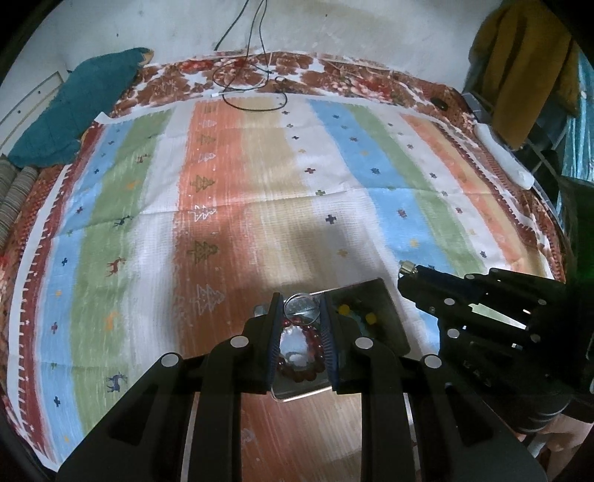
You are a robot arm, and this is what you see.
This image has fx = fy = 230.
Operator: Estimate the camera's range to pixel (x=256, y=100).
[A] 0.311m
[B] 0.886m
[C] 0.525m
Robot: [C]
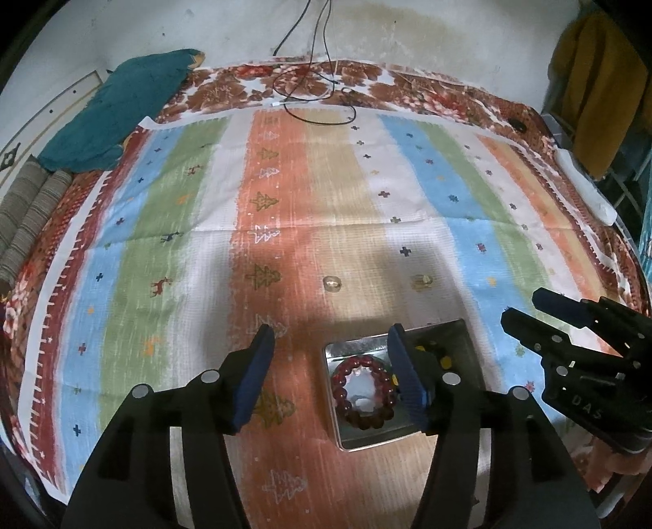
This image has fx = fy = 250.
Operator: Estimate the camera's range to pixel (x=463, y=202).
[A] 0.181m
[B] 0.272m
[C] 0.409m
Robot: [C]
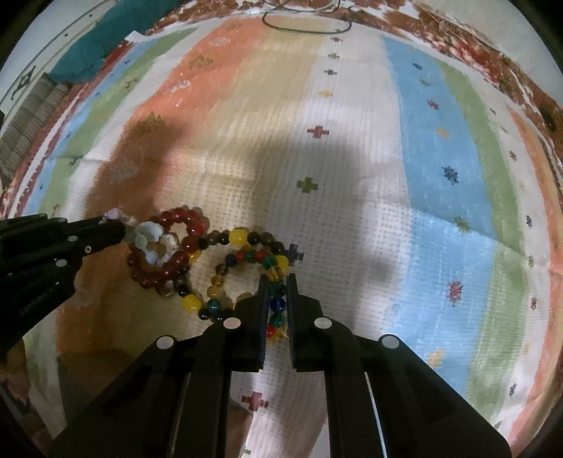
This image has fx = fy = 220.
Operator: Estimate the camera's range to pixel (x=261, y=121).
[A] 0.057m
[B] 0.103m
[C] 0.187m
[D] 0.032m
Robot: [C]
